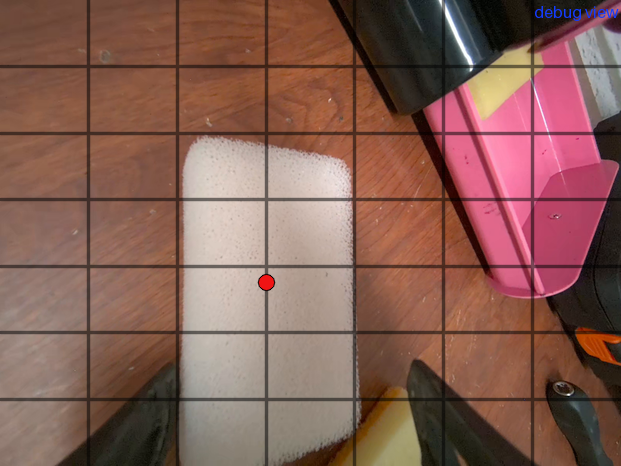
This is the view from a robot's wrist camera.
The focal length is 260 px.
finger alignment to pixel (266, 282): Left: 1.2 centimeters, up: 2.5 centimeters.
